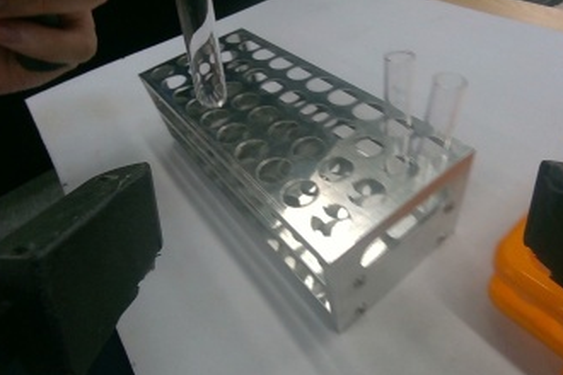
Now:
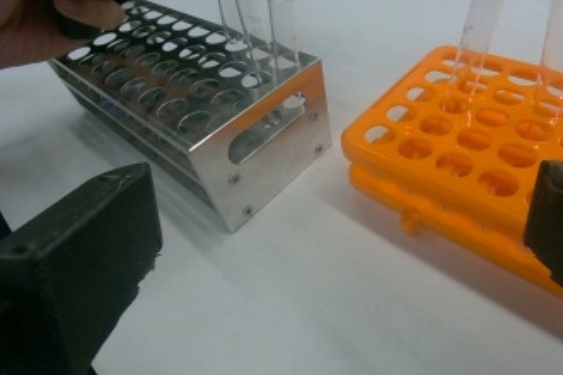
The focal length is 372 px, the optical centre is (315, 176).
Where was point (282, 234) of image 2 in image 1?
[400, 346]
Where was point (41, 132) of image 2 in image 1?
[130, 159]
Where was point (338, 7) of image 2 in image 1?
[448, 52]
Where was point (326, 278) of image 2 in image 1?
out of view
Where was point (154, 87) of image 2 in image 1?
[274, 156]
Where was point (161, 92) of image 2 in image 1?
[283, 165]
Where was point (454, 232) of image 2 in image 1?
out of view
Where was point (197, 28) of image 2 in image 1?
[315, 80]
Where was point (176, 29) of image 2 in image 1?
[292, 78]
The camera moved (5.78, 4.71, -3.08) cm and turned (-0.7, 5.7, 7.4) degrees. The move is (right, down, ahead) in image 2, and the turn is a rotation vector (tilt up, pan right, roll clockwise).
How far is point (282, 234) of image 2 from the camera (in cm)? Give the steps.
In image 1: (400, 346)
Lens distortion: small
Without the rotation = (400, 346) rotated by (0.7, -5.7, -7.4) degrees = (382, 328)
Disparity in x = 382 - 282 = 100 px
Pixels from centre = 382 - 315 = 67 px
Depth = (focal length * move right - pixels from centre * move ahead) / disparity = (372 * 5.78 - 67 * (-3.08)) / 100 = (2150.16 - (-206.36)) / 100 = 2356.52 / 100 = 23.6 cm
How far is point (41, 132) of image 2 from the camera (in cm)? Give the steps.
In image 1: (130, 159)
Lens distortion: small
Without the rotation = (130, 159) rotated by (0.7, -5.7, -7.4) degrees = (80, 181)
Disparity in y = 181 - 132 = 49 px
Pixels from centre = 181 - 176 = 5 px
Depth = (focal length * move down - pixels from centre * move ahead) / disparity = (372 * 4.71 - 5 * (-3.08)) / 49 = (1752.12 - (-15.4)) / 49 = 1767.52 / 49 = 36.1 cm
